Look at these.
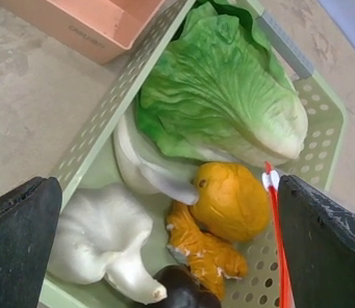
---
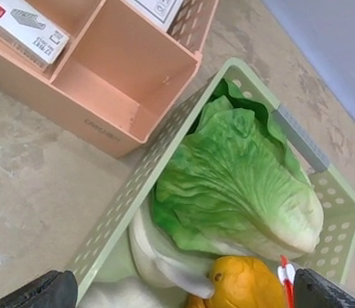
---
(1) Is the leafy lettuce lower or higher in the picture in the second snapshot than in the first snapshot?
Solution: lower
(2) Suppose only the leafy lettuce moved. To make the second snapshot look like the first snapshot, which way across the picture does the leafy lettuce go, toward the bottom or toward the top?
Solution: toward the top
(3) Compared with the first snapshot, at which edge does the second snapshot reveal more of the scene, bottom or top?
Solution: top
